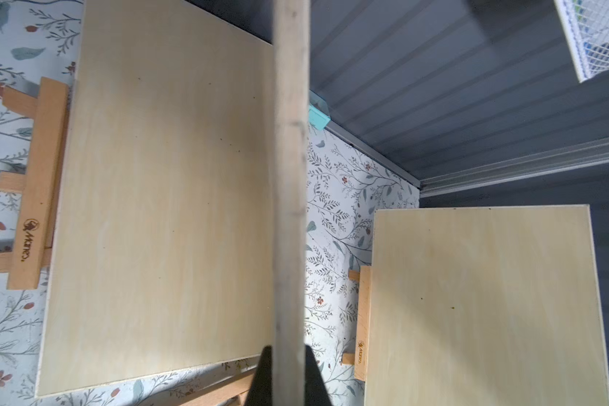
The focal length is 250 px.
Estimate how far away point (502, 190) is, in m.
0.615
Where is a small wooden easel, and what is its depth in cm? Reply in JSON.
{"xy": [21, 262], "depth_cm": 22.8}
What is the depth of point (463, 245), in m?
0.411
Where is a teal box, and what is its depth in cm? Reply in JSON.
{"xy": [320, 117], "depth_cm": 47.5}
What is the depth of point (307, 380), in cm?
7.4
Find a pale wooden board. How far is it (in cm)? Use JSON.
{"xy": [488, 355], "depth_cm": 36.5}
